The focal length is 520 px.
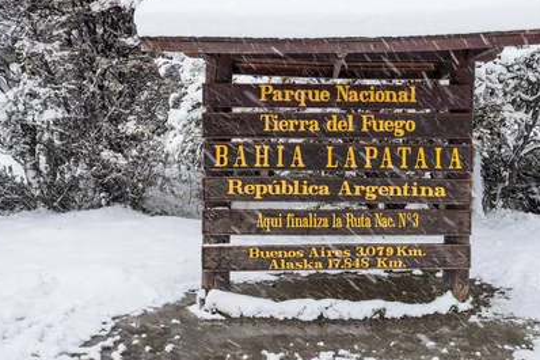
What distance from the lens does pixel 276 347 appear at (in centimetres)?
561

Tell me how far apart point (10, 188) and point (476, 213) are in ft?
33.5

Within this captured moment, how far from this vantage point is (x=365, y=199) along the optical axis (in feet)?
21.0

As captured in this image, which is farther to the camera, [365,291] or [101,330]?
[365,291]

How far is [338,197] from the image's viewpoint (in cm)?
647

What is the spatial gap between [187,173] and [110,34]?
3.95 metres

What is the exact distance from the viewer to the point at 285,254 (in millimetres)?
6511

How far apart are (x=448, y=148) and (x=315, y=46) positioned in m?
2.16

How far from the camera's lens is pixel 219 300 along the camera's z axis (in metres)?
6.45

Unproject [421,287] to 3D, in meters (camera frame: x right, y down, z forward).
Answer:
(2.14, 1.52, 7.23)

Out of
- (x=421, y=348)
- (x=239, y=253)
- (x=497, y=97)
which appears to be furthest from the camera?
(x=497, y=97)

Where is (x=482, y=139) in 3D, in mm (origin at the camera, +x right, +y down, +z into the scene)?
(4089, -778, 9620)

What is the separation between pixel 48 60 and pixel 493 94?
8506mm

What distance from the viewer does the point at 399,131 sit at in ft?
20.7

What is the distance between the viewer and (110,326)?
19.5 feet

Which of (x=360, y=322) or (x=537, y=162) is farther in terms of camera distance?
(x=537, y=162)

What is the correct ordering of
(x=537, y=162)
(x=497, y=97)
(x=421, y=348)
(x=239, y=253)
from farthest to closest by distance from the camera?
(x=537, y=162), (x=497, y=97), (x=239, y=253), (x=421, y=348)

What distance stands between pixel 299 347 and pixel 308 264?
3.81ft

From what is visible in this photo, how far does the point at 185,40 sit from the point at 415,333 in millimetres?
4159

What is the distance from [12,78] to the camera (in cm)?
1204

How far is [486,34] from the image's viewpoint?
212 inches

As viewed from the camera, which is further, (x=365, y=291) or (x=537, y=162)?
(x=537, y=162)

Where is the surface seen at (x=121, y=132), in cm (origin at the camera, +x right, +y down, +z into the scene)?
(-302, -98, 1096)
